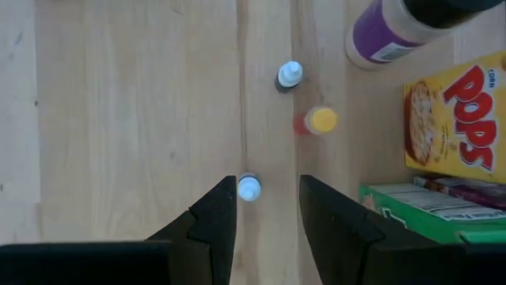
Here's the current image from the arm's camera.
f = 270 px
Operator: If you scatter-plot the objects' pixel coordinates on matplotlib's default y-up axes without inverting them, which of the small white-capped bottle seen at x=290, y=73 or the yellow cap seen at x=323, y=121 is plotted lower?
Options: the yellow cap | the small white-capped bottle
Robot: the small white-capped bottle
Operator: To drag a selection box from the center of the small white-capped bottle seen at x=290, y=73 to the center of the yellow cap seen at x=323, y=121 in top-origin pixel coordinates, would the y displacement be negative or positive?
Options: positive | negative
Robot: positive
